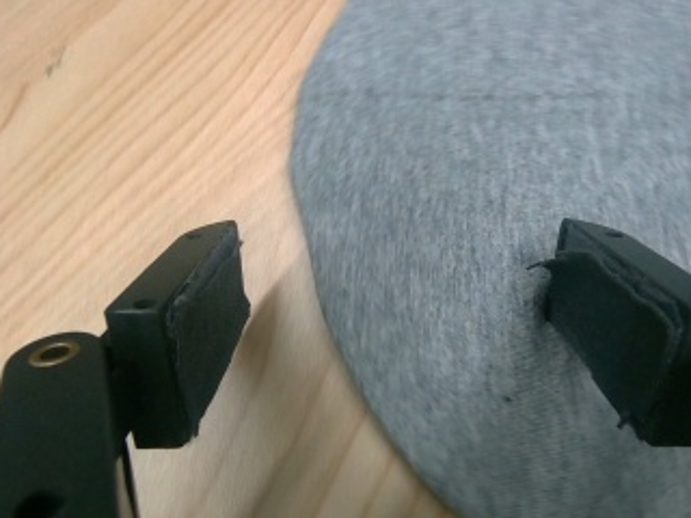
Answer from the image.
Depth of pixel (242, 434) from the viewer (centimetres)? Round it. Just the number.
10
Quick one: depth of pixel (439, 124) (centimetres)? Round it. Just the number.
12
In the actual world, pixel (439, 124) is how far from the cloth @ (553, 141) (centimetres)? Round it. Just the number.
3
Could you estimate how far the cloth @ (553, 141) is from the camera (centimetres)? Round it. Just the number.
12
